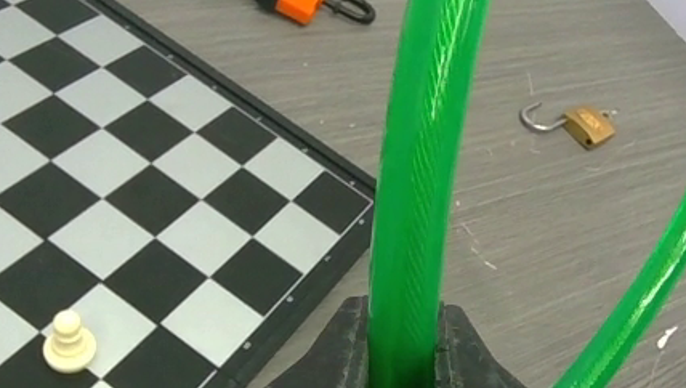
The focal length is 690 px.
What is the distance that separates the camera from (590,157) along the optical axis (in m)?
0.532

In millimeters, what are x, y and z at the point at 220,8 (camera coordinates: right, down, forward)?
(-88, -135, 529)

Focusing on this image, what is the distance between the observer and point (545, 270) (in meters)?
0.447

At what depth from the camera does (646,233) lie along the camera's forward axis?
49.4 centimetres

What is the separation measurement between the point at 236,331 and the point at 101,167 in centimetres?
11.9

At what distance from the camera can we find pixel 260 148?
42.5 cm

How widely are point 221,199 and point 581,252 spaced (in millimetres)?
245

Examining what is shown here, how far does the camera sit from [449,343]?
0.112m

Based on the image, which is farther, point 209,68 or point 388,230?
point 209,68

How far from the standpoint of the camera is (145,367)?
321 mm

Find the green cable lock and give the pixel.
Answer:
(422, 170)

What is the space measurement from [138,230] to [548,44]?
0.414 m

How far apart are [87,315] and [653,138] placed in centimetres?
46.3

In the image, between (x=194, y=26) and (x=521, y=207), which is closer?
(x=521, y=207)

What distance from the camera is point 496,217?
0.466 meters

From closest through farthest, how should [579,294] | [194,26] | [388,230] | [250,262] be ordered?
1. [388,230]
2. [250,262]
3. [579,294]
4. [194,26]

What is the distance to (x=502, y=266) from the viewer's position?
43.9cm

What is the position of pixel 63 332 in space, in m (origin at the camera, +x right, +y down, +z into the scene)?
(-0.115, 0.058, 0.295)
